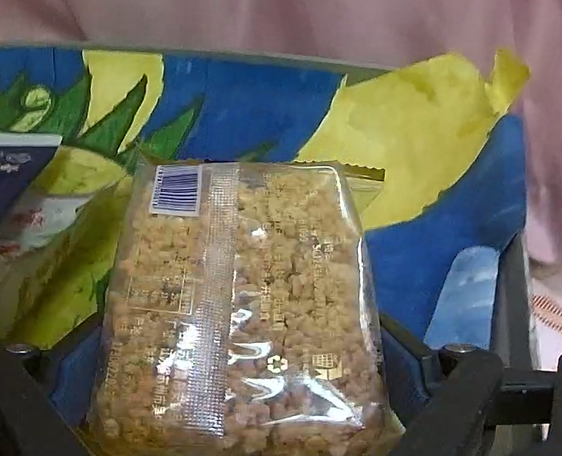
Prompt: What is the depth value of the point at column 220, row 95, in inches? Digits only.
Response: 11.0

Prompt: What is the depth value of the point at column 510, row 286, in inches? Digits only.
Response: 6.3

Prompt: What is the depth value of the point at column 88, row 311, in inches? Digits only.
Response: 7.5

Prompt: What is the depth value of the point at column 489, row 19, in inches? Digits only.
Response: 10.1

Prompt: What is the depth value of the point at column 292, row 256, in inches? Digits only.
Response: 5.4

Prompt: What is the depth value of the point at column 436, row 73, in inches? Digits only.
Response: 9.7

